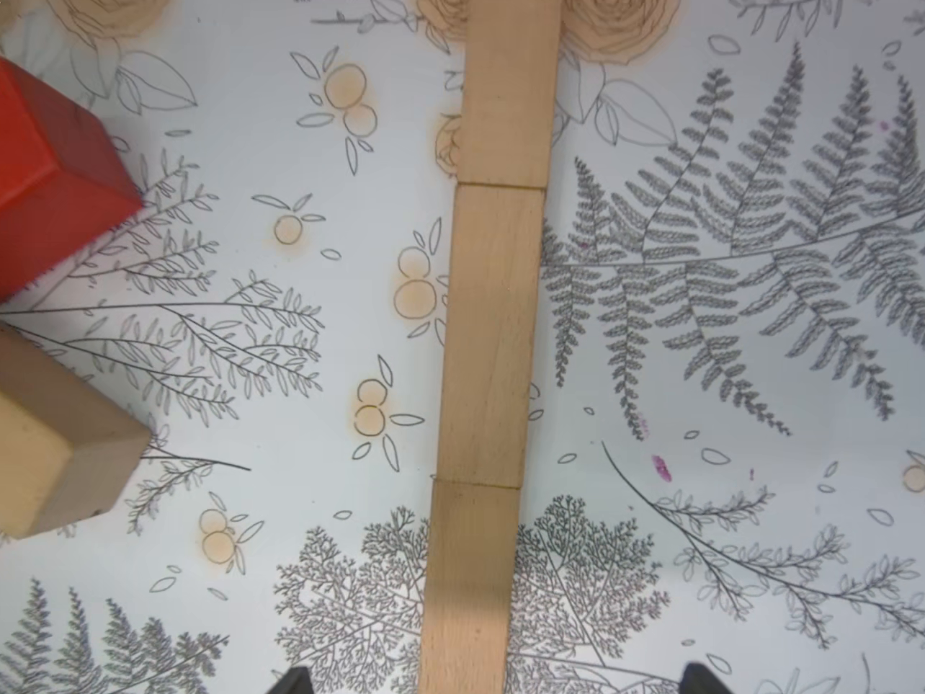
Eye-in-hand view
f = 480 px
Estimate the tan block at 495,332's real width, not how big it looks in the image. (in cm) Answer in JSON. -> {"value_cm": 2.3}
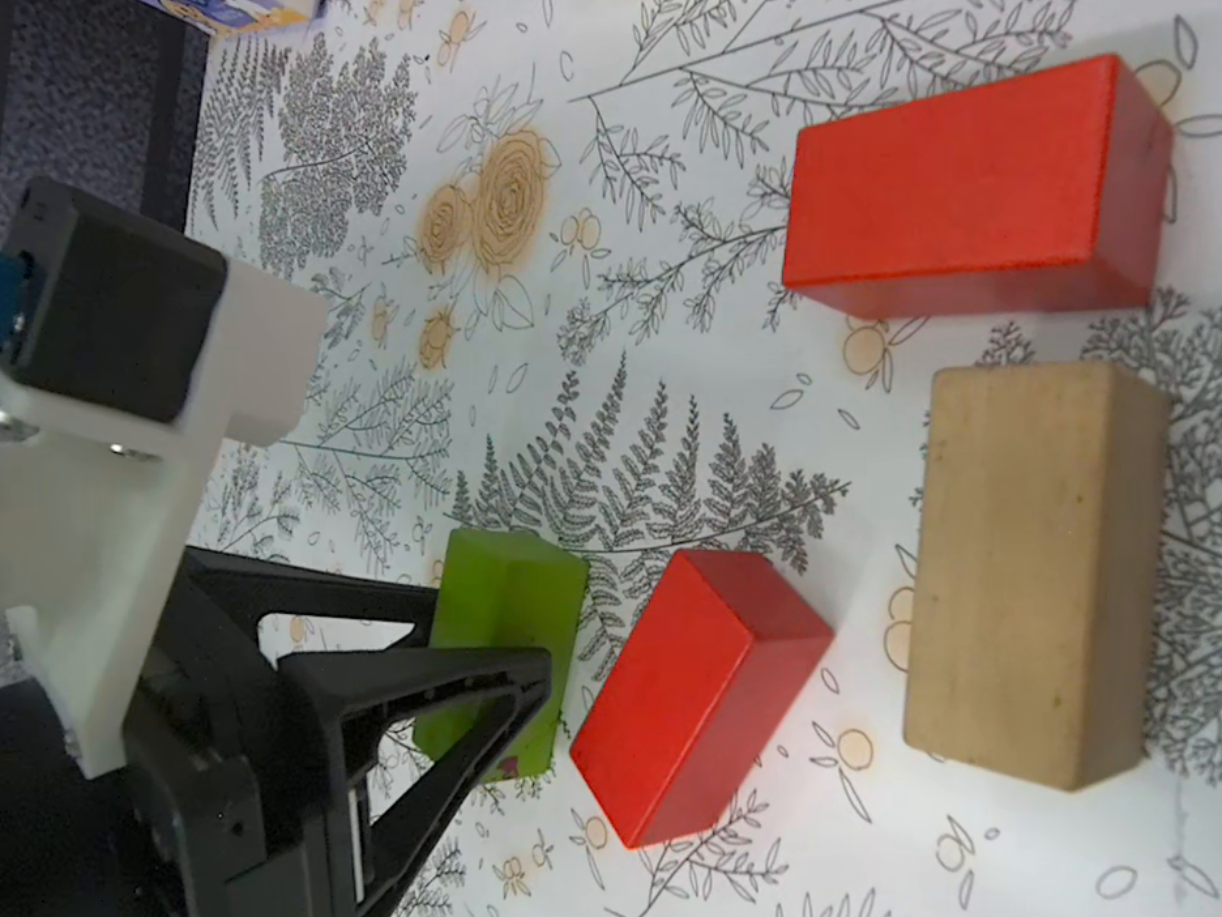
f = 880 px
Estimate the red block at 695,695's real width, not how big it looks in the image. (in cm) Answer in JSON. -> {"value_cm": 3.8}
